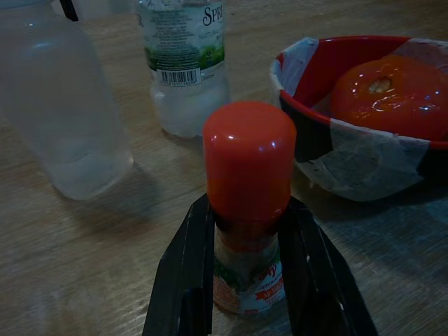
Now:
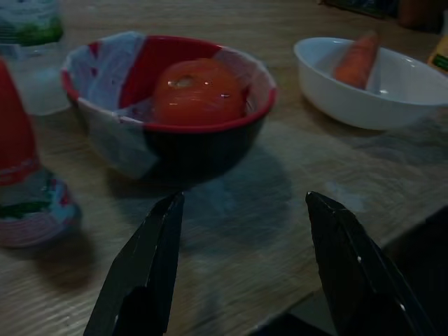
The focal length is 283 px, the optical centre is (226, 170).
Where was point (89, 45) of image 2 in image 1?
[278, 59]
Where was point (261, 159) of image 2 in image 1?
hidden
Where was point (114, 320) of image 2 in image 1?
on the gripper
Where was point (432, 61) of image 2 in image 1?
out of view
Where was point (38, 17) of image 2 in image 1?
[216, 37]
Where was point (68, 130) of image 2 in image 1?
hidden
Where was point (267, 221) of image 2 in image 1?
out of view
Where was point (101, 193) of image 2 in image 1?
hidden
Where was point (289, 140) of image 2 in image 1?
out of view
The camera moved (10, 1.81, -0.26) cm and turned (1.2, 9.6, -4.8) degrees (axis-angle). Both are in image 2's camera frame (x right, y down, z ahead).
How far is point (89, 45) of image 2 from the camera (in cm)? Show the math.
Match in image 1: (278, 59)
Lens distortion: small
With the camera's turn undone = (278, 59) rotated by (-1.2, -9.6, 4.8) degrees = (238, 70)
Disparity in x = 238 - 89 = 149 px
Pixels from centre = 238 - 226 = 12 px
Depth = (focal length * move right - pixels from centre * move ahead) / disparity = (283 * 10 - 12 * (-0.26)) / 149 = (2830 - (-3.12)) / 149 = 2833.12 / 149 = 19.0 cm
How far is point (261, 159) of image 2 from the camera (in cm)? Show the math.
Match in image 1: hidden, so can't triangulate
Depth by eye: about 23.8 cm
